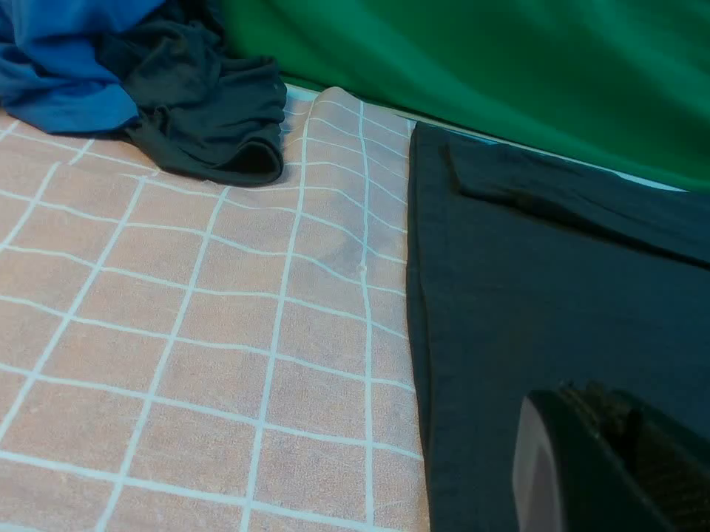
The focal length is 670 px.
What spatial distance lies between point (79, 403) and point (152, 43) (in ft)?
1.236

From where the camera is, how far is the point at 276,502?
0.264m

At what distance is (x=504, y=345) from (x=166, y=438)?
0.650 feet

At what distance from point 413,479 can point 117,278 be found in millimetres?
186

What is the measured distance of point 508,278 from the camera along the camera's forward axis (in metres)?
0.445

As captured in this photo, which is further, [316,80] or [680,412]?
[316,80]

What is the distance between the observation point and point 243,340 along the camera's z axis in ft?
1.109

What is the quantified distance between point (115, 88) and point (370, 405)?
33.6 centimetres

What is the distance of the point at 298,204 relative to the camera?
468 mm

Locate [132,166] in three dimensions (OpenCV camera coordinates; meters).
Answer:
(-0.154, -0.069, 0.457)

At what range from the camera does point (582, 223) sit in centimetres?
53.5

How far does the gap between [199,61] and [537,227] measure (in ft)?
1.007

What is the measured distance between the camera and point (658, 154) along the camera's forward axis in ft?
2.316

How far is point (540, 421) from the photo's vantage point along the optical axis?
0.353 feet

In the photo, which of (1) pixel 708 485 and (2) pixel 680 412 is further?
(2) pixel 680 412

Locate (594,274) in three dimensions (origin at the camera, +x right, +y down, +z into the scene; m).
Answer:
(0.168, 0.006, 0.480)

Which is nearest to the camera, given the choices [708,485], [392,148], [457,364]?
[708,485]

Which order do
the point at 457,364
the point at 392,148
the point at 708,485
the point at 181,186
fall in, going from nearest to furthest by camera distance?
the point at 708,485 → the point at 457,364 → the point at 181,186 → the point at 392,148

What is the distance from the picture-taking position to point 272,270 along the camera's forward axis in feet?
1.298

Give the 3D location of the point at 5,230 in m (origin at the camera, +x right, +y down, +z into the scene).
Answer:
(-0.195, -0.020, 0.365)

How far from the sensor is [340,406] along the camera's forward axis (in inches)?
12.46

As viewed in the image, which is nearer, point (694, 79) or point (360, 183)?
point (360, 183)

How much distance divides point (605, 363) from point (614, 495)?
0.324m
